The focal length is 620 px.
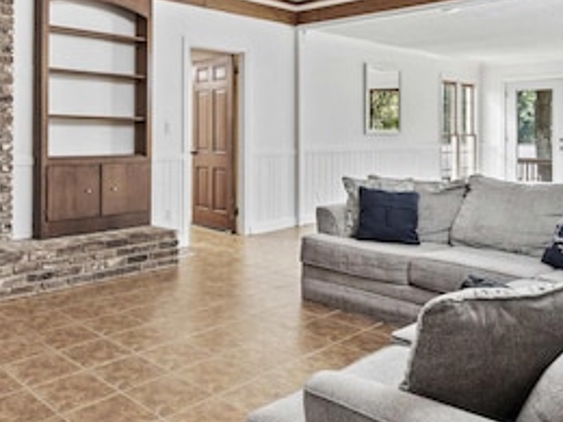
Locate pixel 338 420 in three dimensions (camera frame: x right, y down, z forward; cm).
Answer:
(10, 42, 138)

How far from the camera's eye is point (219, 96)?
6.87 m

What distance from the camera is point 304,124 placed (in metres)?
7.41

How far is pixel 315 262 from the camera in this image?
428cm

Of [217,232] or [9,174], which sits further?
[217,232]

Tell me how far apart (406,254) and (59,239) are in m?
2.58

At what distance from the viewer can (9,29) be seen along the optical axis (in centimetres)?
433

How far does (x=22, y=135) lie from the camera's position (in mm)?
4647

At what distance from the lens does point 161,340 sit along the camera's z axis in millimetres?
3506

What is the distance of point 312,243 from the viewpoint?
4285mm

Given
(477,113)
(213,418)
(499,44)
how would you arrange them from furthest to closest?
(477,113), (499,44), (213,418)

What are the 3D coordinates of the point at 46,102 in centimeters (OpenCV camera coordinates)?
(-186, -85, 463)

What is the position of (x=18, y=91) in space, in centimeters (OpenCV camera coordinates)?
(-208, -93, 457)

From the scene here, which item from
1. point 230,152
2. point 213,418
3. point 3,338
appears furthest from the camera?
point 230,152

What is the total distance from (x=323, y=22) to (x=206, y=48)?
59.2 inches

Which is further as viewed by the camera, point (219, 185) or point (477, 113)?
point (477, 113)

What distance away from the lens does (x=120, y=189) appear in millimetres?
5243

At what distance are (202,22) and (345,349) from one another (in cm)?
387

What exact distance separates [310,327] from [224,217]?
337 centimetres

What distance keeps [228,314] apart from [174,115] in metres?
2.58

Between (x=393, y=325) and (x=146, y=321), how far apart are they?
147 centimetres

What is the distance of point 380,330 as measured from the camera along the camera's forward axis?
152 inches

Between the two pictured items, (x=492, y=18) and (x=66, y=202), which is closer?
(x=66, y=202)
